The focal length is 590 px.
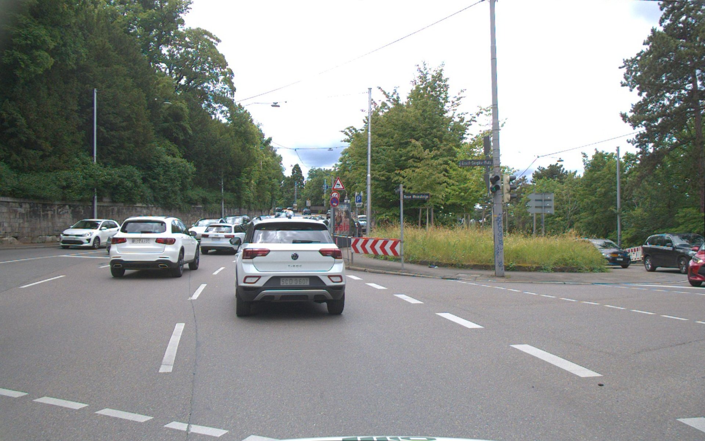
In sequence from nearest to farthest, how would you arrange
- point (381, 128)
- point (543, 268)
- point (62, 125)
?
point (543, 268), point (62, 125), point (381, 128)

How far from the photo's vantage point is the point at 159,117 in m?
48.8

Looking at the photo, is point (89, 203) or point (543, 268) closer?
point (543, 268)

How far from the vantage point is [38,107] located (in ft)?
98.4

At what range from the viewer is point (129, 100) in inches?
1586

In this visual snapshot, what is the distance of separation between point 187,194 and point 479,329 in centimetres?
4489

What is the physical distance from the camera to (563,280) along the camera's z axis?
17761 mm

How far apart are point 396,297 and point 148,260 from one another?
22.6 ft

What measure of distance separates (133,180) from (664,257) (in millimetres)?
32458

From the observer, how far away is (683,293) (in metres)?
13.7

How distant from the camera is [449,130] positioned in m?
40.3

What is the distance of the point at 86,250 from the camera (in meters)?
29.0

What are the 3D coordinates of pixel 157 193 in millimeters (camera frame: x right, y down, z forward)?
(-15131, -1712, 44684)

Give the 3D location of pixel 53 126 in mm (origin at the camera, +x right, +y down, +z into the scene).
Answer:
(-16871, -4746, 32806)

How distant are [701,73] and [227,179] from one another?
4422 centimetres

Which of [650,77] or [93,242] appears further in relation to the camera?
[650,77]

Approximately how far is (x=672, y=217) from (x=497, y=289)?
109 feet

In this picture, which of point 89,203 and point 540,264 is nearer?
point 540,264

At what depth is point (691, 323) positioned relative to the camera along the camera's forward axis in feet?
30.1

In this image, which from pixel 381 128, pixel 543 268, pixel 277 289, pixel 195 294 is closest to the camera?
pixel 277 289

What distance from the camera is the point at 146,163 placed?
4572 centimetres

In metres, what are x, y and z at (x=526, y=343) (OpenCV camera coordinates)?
(2.12, 1.52, 7.49)

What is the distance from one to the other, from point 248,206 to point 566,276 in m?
59.9
